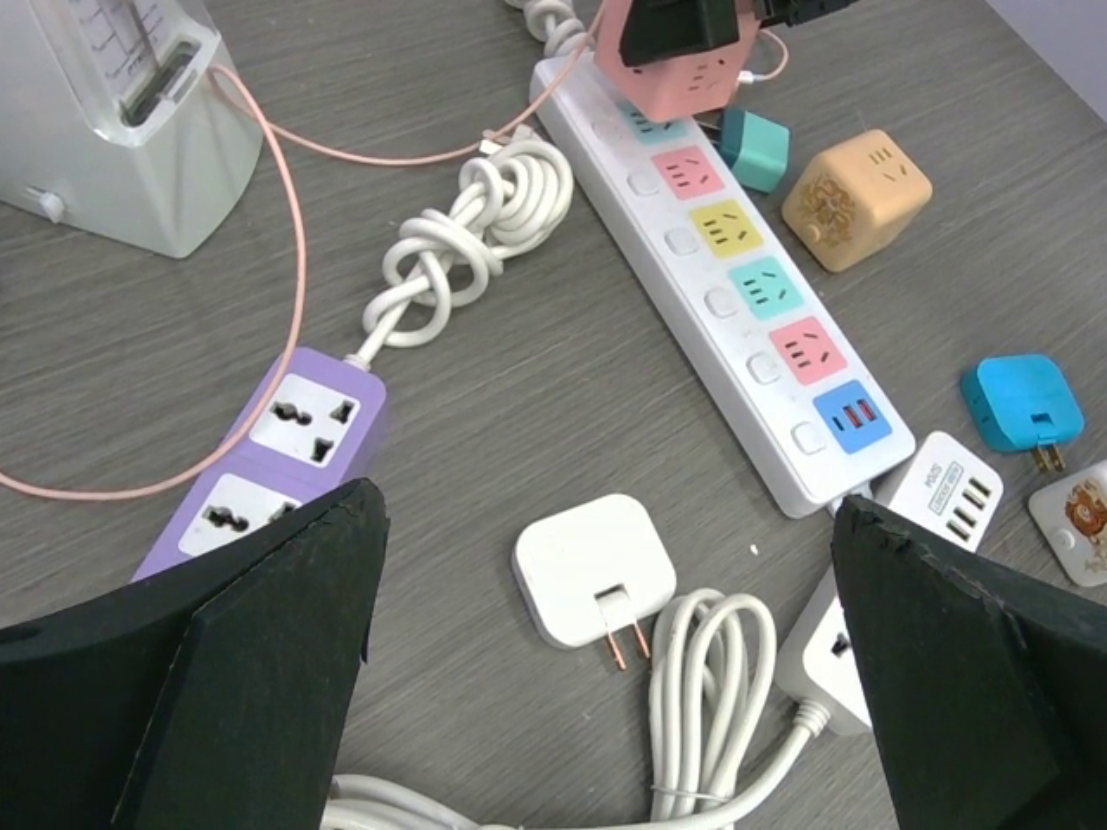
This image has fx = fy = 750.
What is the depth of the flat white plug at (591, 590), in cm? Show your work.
Physical size ≈ 6.6 cm
Opposite edges: (530, 613), (670, 561)
Size in the image = √((670 − 530)² + (613 − 561)²) = 149 px
Distance = focal length × physical size ÷ size in the image = 750 × 6.6 ÷ 149 = 33.2 cm
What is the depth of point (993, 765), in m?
0.086
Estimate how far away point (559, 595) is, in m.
0.320
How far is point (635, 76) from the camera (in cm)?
39.6
